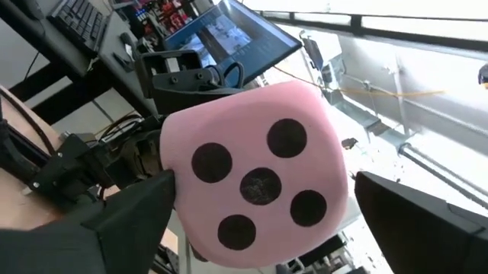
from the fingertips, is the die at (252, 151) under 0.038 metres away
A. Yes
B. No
A
